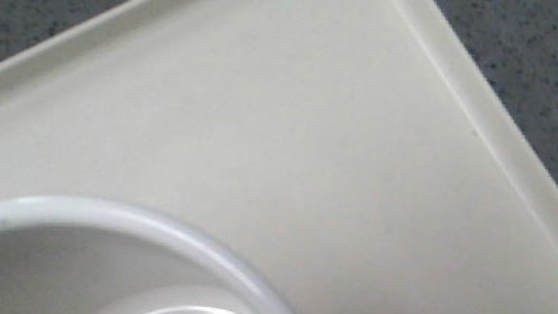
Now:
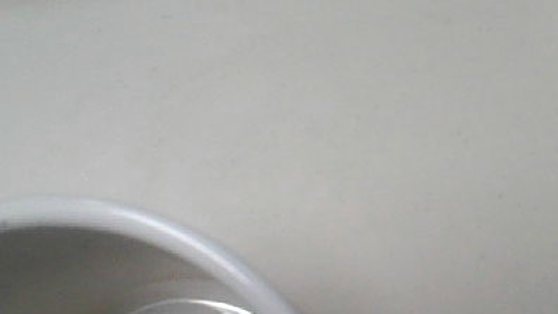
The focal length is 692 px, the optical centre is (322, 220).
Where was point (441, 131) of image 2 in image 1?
[328, 143]
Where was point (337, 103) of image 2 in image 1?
[244, 145]
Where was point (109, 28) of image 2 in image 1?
[44, 140]
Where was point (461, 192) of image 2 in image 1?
[357, 184]
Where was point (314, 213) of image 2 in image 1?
[253, 234]
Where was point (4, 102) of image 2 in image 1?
out of view
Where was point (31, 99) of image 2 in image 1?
hidden
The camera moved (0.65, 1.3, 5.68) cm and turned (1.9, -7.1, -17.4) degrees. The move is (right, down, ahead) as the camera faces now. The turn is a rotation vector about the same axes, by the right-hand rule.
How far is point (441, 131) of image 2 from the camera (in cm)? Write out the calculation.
Same point in image 1: (328, 143)
Lens distortion: small
Corrected for the turn = (328, 143) rotated by (-1.9, 7.1, 17.4) degrees = (432, 183)
Shift in y = 183 − 131 = 52 px
Pixels from centre = 183 − 220 = -37 px
Depth = (focal length × move down − pixels from centre × move ahead) / shift = (692 × 1.3 − (-37) × 5.68) / 52 = (899.6 − (-210.16)) / 52 = 1109.76 / 52 = 21.3 cm
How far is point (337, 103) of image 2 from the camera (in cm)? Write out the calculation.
Same point in image 1: (244, 145)
Lens distortion: small
Corrected for the turn = (244, 145) rotated by (-1.9, 7.1, 17.4) degrees = (351, 161)
Shift in y = 161 − 103 = 58 px
Pixels from centre = 161 − 220 = -59 px
Depth = (focal length × move down − pixels from centre × move ahead) / shift = (692 × 1.3 − (-59) × 5.68) / 58 = (899.6 − (-335.12)) / 58 = 1234.72 / 58 = 21.3 cm
